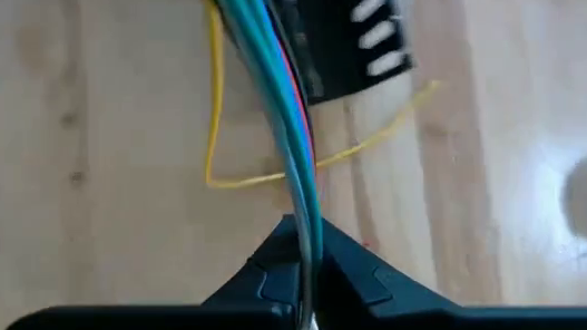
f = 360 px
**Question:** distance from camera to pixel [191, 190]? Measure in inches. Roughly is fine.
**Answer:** 7

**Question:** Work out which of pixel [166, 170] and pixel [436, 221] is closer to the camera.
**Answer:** pixel [166, 170]

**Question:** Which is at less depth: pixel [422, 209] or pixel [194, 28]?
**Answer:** pixel [194, 28]

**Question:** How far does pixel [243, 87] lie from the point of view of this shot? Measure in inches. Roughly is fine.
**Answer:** 7

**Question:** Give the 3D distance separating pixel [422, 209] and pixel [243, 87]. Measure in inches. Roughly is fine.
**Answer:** 5

